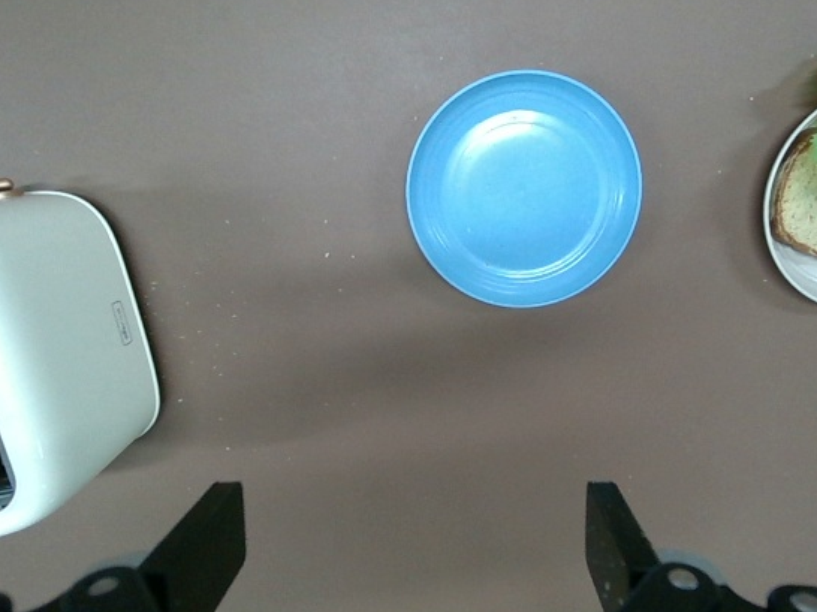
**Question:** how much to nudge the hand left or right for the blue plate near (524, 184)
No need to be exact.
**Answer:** Maybe 7cm right.

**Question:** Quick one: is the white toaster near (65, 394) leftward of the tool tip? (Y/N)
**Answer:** Y.

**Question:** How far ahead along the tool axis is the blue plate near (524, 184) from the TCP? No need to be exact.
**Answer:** About 35cm.

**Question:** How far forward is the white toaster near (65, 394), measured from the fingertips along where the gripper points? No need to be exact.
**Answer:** 23cm along the approach axis.

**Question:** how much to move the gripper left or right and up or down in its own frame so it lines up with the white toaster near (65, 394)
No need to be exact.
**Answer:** It's 26cm left and 4cm down in the gripper's frame.

